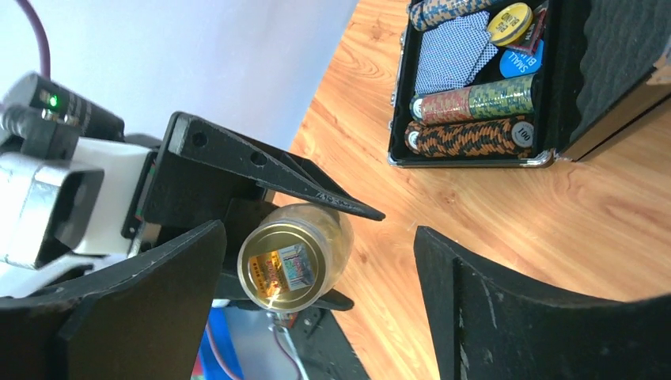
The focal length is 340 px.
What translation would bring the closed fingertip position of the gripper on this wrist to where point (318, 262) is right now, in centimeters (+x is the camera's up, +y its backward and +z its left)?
(-1.4, 0.5, 0.0)

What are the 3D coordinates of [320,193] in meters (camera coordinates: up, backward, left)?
(-0.003, -0.193, 0.006)

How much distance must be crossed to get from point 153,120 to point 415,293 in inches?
23.03

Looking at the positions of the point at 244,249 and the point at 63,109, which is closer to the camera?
the point at 244,249

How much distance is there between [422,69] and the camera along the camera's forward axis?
1.555 ft

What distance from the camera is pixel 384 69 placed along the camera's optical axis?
1.883 feet

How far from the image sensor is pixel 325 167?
0.66 meters

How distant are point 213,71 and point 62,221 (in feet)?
1.97

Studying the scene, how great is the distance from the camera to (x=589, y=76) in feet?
0.94

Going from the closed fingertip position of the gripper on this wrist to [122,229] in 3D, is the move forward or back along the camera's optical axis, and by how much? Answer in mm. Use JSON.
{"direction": "forward", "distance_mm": 30}

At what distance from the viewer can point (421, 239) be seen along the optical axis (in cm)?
13.4

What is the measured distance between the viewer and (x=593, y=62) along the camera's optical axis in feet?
0.93

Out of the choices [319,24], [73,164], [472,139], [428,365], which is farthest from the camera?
[319,24]

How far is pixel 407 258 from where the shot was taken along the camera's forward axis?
46.9cm

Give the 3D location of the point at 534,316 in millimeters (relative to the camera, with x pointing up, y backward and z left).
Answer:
(-22, -58, -35)

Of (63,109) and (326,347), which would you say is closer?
(63,109)

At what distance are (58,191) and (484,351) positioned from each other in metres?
0.15

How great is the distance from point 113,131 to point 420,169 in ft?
1.23

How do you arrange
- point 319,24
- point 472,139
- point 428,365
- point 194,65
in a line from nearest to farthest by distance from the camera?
point 472,139, point 428,365, point 194,65, point 319,24

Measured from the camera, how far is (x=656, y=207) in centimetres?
28.2

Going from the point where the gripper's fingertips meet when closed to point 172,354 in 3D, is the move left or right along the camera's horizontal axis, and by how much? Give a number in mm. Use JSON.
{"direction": "left", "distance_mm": 43}

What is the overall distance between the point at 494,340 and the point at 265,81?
28.66 inches

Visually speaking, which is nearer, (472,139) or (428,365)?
(472,139)

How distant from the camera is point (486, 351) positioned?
0.08 metres

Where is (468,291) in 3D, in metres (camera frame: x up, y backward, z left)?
(-0.027, -0.088, -0.035)

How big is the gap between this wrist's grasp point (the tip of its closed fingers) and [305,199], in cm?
4.6

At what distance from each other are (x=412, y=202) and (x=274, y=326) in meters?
0.40
